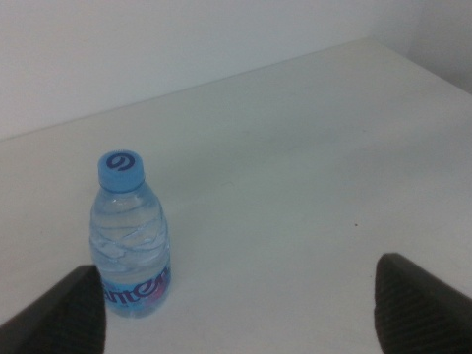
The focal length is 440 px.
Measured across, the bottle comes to 0.062 m.
